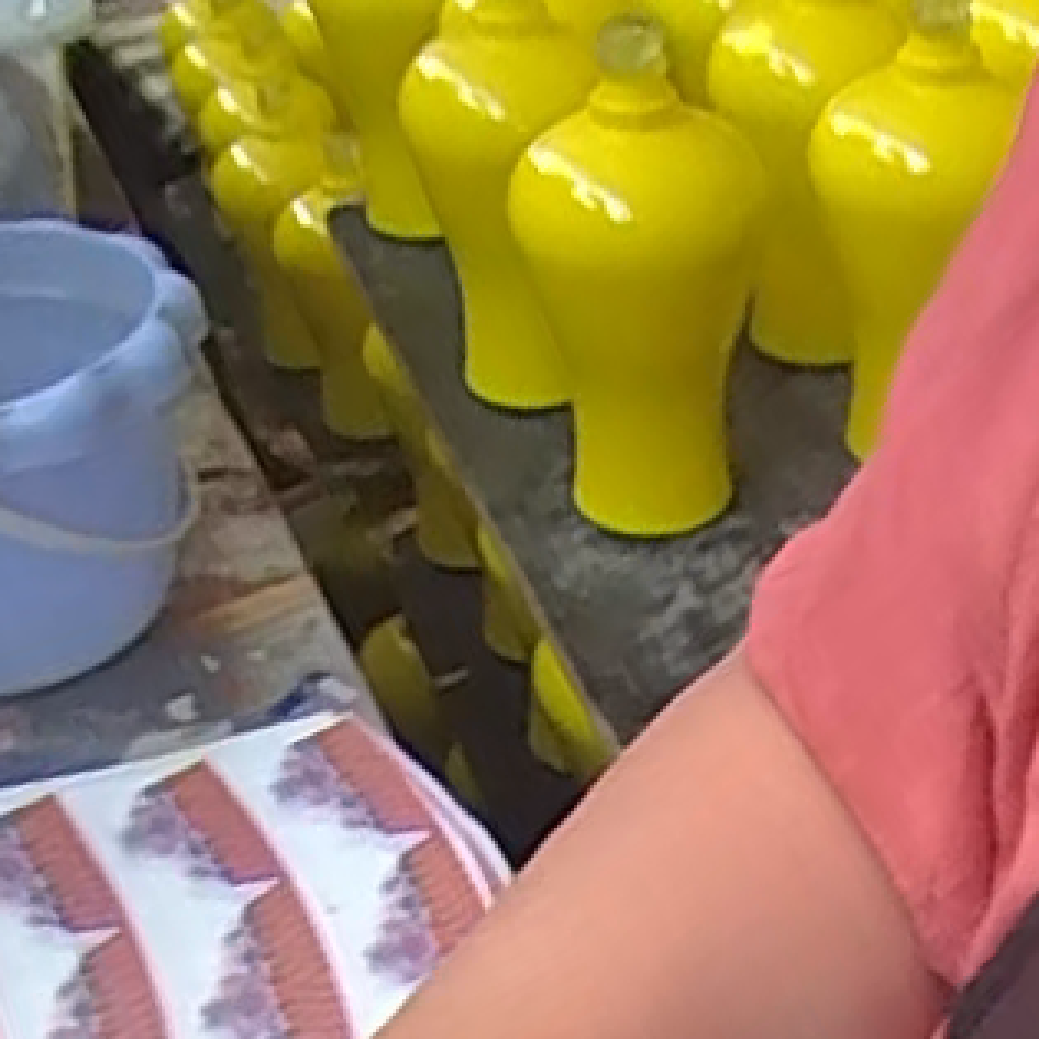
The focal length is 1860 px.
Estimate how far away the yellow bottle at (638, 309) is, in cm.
79.6
